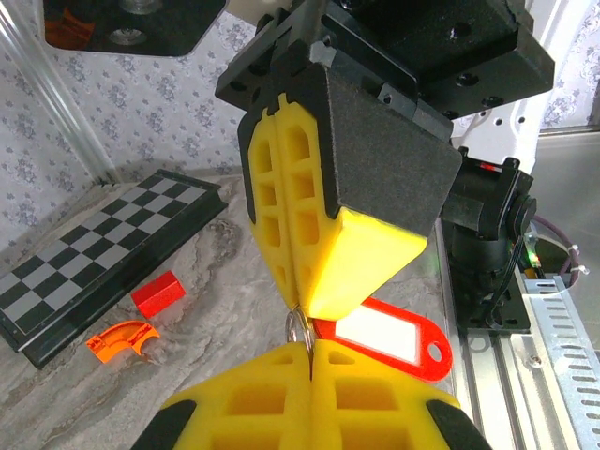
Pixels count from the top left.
Suppose the red block at (163, 291) is moved to where the red-tagged key at (388, 333) now sits. Which way does it go in the image, left or right?
right
Which side of the red block at (163, 291) do I nudge, right or left, so it ends up closer to the middle of the image?
left
Pushing it toward the image centre, which direction does the checkerboard at (59, 278) go: right or left?
right
